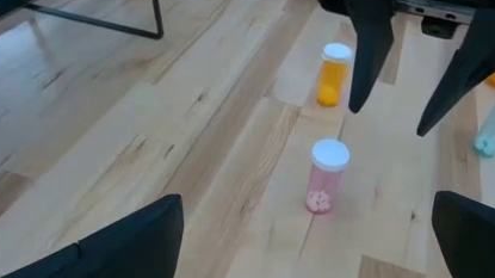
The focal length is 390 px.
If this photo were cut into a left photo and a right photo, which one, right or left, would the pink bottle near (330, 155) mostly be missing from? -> left
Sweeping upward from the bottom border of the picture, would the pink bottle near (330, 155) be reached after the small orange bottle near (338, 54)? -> no
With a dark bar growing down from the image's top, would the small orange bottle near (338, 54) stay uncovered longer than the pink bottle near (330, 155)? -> no
